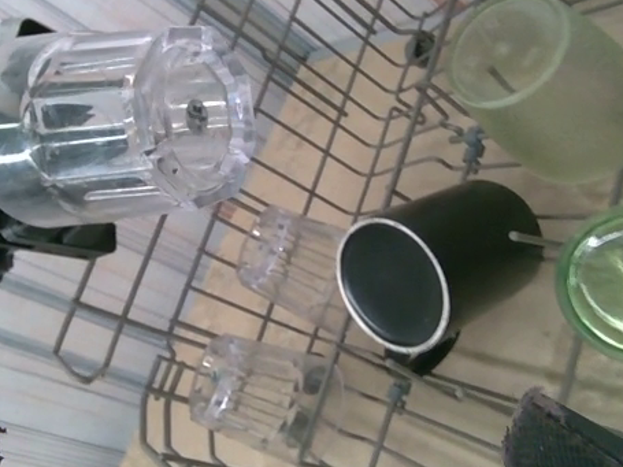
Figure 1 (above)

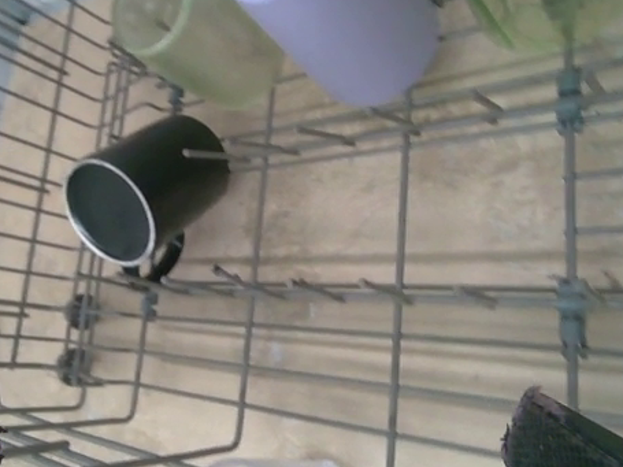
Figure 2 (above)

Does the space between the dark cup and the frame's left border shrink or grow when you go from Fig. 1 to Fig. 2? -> Shrink
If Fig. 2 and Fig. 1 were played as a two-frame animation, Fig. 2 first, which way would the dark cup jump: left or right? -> Right
